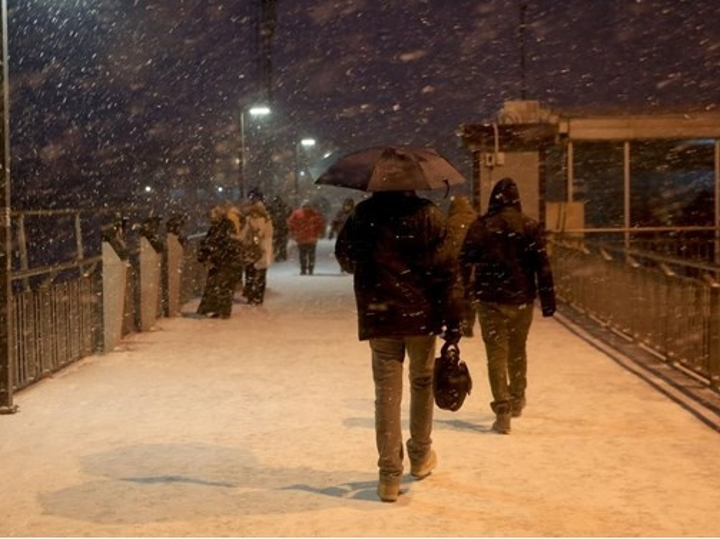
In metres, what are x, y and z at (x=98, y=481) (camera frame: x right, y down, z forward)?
(-1.50, 1.22, 6.31)

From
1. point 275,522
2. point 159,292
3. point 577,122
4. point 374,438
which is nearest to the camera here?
point 275,522

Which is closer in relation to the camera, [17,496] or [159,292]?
[17,496]

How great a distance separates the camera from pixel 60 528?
5.36 m

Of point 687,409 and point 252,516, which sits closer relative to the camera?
point 252,516

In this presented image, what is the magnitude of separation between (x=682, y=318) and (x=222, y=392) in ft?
14.1

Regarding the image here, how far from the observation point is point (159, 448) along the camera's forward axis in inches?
283

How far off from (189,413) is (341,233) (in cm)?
299

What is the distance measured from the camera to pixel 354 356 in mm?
11415

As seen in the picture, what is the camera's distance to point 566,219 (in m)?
19.5

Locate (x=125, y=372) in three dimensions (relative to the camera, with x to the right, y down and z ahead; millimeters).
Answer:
(-2263, 994, 10601)

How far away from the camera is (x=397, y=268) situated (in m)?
5.85

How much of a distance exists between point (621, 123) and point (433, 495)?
1499cm

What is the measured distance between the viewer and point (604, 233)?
20.2m

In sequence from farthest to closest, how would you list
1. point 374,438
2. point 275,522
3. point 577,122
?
point 577,122 > point 374,438 > point 275,522

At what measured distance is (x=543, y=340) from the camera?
12.6 metres

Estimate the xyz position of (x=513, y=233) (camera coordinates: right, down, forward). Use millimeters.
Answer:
(1053, -246, 7544)

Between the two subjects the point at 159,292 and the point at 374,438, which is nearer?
the point at 374,438

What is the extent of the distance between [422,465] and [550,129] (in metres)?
13.9

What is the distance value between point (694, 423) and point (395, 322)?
3.10 meters

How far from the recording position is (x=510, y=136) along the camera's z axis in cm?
1959

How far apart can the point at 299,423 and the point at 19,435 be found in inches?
77.0

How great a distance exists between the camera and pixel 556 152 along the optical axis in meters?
21.1
